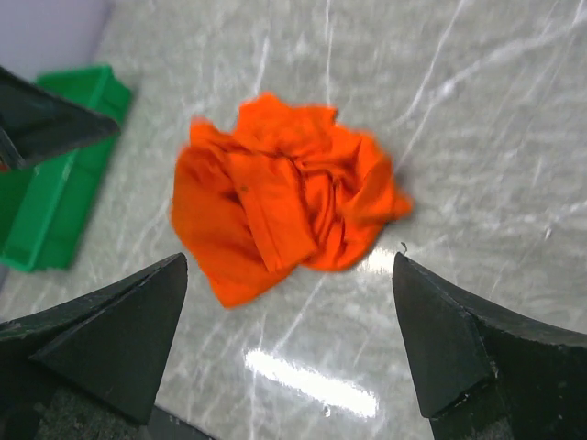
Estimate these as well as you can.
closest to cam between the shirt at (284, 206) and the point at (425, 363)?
That would be the point at (425, 363).
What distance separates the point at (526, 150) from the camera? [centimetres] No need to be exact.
Maybe 34 centimetres.
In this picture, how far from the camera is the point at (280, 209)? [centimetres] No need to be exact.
Depth: 39 centimetres.
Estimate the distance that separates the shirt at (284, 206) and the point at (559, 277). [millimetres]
258 millimetres or so.
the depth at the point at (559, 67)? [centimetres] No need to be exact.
I'd say 35 centimetres.
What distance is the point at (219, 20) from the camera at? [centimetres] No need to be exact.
It's roughly 61 centimetres from the lens.
